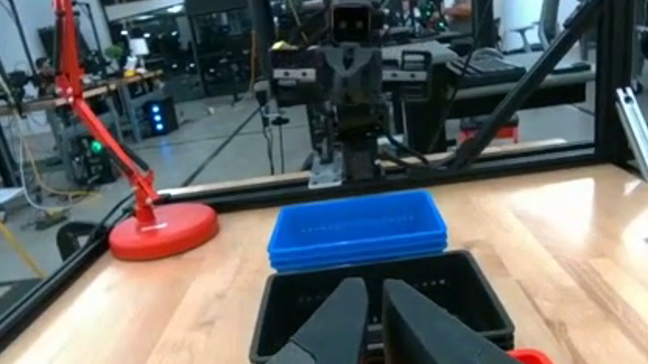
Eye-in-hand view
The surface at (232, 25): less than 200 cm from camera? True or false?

False.

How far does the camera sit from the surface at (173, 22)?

464.2 cm.

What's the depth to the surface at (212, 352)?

41.8 cm.

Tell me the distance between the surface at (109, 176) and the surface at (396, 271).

485.6 cm.

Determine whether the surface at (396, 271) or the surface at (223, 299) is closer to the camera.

The surface at (396, 271).

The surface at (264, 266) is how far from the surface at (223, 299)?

7.4 cm.

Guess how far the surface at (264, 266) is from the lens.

56.9 cm.

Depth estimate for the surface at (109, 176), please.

477.4 cm.

